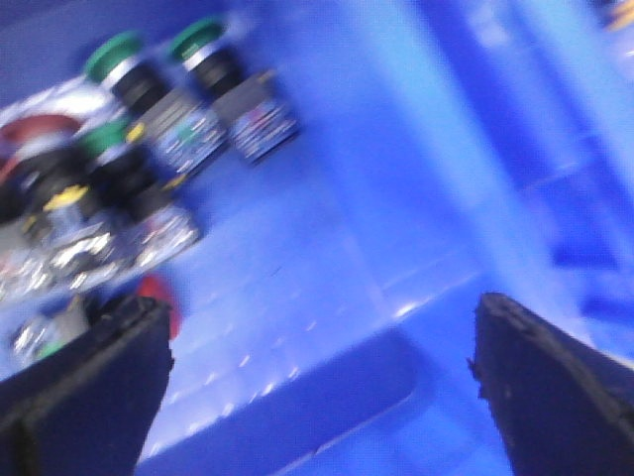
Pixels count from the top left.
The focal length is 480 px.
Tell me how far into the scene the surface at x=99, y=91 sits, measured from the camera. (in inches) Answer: 11.0 in
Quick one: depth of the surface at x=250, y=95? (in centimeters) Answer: 26.2 cm
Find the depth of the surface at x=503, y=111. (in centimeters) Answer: 17.7 cm
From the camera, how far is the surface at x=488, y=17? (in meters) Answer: 0.166 m
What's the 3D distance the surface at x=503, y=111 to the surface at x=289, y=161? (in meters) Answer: 0.144 m
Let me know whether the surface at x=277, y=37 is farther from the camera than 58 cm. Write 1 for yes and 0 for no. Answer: 0
